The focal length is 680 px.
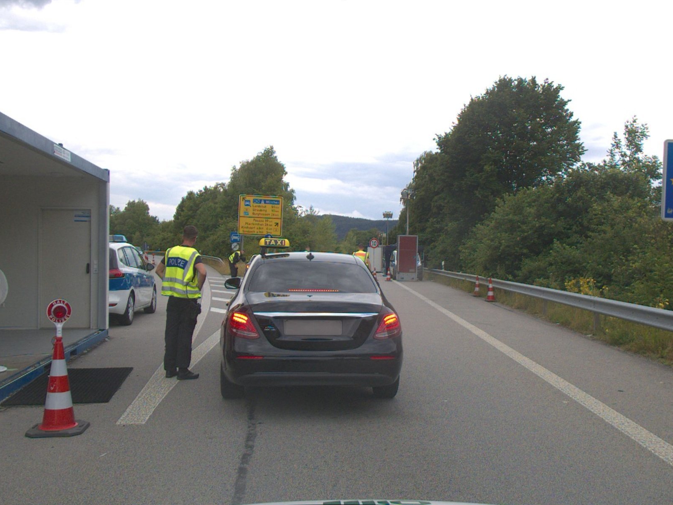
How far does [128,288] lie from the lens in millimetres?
13555

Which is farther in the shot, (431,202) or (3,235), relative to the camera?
(431,202)

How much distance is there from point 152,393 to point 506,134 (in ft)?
120

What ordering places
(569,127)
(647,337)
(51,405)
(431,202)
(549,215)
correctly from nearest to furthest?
(51,405) → (647,337) → (549,215) → (569,127) → (431,202)

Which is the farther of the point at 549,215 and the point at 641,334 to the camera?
the point at 549,215

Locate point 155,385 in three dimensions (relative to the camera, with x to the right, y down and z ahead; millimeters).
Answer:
(-2033, 1418, 7635)

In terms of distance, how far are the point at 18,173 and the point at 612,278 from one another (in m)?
15.3

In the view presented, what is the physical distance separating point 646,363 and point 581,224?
1520 cm

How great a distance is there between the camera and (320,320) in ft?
20.3

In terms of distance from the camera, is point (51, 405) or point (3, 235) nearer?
point (51, 405)

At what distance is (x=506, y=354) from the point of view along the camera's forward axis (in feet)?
34.0

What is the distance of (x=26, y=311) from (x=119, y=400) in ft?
18.9

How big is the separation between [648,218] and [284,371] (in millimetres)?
13398

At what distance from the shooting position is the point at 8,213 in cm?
1167

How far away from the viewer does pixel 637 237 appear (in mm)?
19527

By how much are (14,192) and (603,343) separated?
10573 millimetres

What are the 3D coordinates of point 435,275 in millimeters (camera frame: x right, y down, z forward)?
(6474, 1421, 44253)

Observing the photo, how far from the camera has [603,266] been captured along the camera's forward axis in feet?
62.1

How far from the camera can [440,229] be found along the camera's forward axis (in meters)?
57.6

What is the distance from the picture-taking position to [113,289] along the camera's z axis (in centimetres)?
1322

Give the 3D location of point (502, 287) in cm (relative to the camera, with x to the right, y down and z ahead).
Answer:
(560, 112, 2285)

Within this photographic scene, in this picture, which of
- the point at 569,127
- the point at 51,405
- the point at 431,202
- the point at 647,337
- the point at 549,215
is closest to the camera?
the point at 51,405

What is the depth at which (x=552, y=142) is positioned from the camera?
41.2 metres
